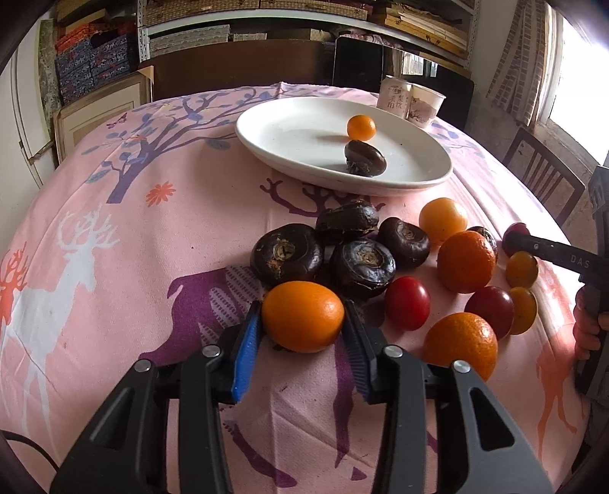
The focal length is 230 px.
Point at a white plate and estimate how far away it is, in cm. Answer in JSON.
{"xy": [299, 136], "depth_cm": 26.8}
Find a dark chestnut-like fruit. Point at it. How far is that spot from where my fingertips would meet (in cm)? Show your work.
Where the fingertips would meet: at (301, 311), depth ≈ 13.1 cm
Dark chestnut-like fruit: at (362, 266), depth ≈ 13.1 cm
Ahead = object depth - fingertip depth = 13.1 - 13.1 = 0.0 cm
Right of the fingertips ≈ 3.5 cm
Down from the fingertips ≈ -2.5 cm
Distance = √(ahead² + right² + down²) = √(0.0² + 3.5² + (-2.5)²) = 4.3 cm
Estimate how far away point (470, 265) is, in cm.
12.4
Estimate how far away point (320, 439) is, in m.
0.087
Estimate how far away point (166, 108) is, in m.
0.361
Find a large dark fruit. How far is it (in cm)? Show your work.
Pixel: (290, 252)
Edge pixels: (250, 259), (322, 249)
Size in the image = √((322 - 250)² + (259 - 249)²) = 73 px
True size ≈ 4.3 cm
Distance from the camera = focal length · true size / size in the image = 230 · 4.3 / 73 = 13.5 cm
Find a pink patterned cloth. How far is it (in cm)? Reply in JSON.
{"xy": [125, 261], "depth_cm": 14.0}
